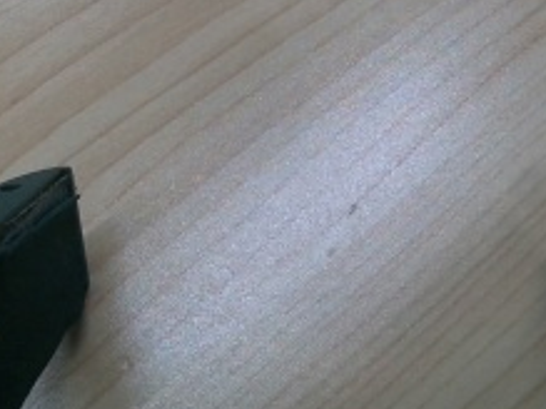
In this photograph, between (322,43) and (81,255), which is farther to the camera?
(322,43)

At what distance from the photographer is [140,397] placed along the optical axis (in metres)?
0.092

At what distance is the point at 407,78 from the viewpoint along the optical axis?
117mm

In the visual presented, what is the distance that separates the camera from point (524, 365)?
9.3 cm

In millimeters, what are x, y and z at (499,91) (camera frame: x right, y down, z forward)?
(49, -25, 115)

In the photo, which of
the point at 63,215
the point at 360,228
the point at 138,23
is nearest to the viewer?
the point at 63,215

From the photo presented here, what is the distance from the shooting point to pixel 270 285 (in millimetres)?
99

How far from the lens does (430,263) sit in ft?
0.329

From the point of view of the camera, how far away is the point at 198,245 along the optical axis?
0.102 meters

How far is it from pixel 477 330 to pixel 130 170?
7.2 centimetres

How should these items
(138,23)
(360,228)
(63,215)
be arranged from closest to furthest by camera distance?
(63,215)
(360,228)
(138,23)

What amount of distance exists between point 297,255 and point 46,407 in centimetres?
5.0

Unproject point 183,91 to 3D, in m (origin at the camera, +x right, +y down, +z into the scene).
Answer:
(-0.019, -0.024, 0.116)

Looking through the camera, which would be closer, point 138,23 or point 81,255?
point 81,255

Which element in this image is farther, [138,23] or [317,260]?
[138,23]

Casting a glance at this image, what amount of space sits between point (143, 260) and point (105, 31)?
5.5cm

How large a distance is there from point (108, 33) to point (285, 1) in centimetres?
4.1

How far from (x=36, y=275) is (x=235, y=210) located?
0.040m

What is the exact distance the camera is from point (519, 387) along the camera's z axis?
0.299 ft

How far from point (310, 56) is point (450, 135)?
0.115 feet

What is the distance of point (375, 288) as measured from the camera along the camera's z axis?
9.9cm

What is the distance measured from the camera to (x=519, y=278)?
0.099 meters

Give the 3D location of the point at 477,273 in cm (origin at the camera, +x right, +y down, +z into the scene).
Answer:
(3.8, 1.3, 9.9)
